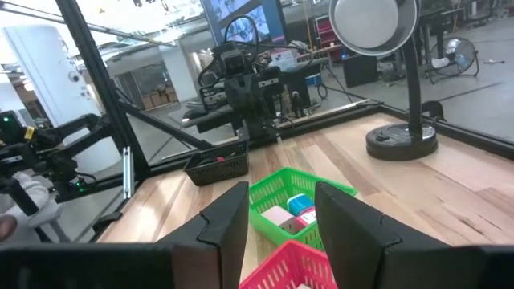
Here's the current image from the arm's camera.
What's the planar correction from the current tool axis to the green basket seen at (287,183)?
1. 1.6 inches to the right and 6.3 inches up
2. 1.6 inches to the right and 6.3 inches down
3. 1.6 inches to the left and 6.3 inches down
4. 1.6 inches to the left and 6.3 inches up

2

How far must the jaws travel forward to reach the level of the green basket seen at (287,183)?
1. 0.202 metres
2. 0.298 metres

2

